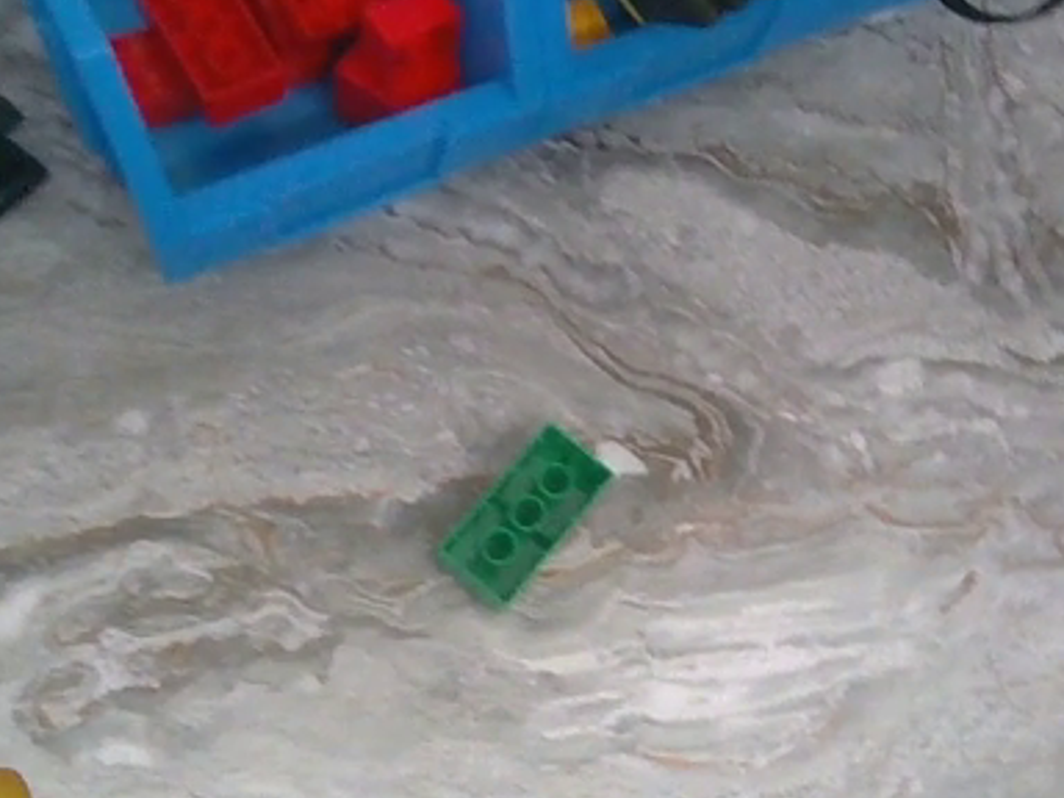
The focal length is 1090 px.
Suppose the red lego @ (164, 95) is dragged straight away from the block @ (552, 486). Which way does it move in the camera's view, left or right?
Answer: left
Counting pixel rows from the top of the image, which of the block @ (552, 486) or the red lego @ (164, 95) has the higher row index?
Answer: the block
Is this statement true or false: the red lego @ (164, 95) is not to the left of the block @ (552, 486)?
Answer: false
